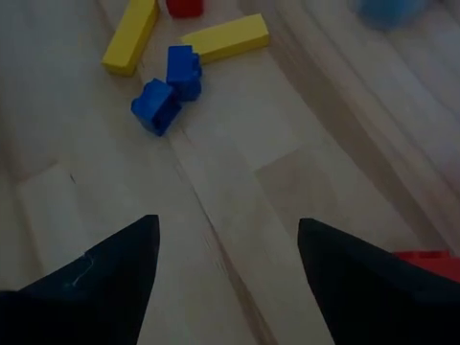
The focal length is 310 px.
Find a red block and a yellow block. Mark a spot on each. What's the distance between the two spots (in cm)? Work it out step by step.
Red block: pixel (446, 264), depth ≈ 18.3 cm
Yellow block: pixel (226, 39), depth ≈ 26.0 cm
Offset across the image ≈ 20.7 cm
Depth offset = 26.0 − 18.3 = 7.7 cm
Distance = √(offset across the image² + depth offset²) = √(20.7² + 7.7²) = 22.1 cm
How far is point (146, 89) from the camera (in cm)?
23.7
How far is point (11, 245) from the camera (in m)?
0.251
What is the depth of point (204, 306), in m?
0.222
